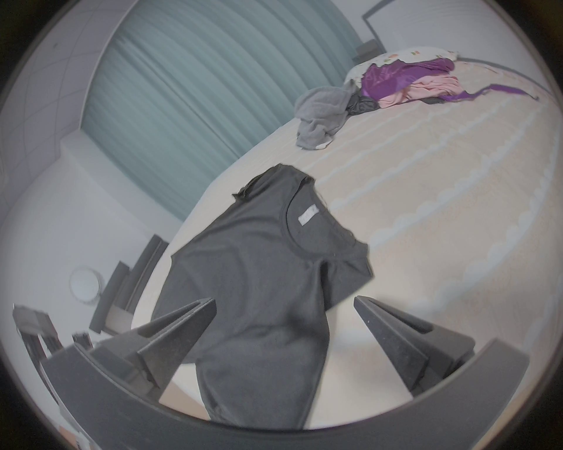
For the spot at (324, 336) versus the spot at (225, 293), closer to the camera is the spot at (324, 336).
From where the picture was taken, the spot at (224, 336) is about 163mm away.
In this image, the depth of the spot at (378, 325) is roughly 62mm.
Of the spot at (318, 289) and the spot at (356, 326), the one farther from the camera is the spot at (318, 289).
